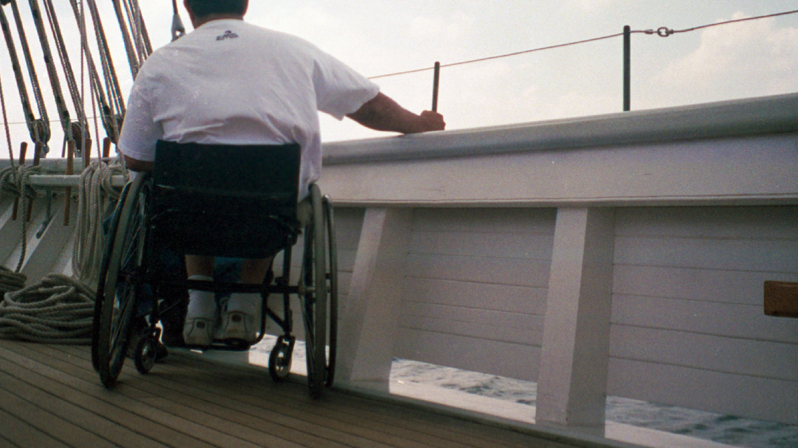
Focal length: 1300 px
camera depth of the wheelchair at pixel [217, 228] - 12.6 ft.
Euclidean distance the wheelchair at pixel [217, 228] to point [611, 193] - 3.8 ft.
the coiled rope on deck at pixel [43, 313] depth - 15.9 ft.
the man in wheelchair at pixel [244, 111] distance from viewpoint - 12.9 ft.
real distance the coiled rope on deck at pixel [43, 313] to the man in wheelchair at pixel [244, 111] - 4.8 ft.
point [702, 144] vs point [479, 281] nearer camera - Point [702, 144].
